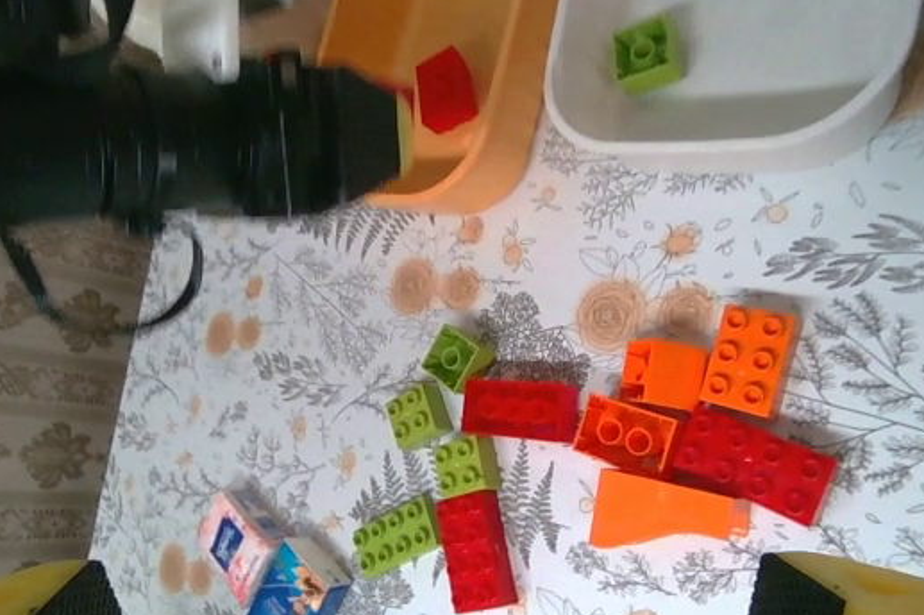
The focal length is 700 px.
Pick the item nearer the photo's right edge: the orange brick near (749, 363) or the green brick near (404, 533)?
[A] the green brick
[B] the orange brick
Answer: B
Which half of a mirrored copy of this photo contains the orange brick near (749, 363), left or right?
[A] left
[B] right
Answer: A
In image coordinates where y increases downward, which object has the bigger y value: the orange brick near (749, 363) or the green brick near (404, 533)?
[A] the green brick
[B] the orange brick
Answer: A
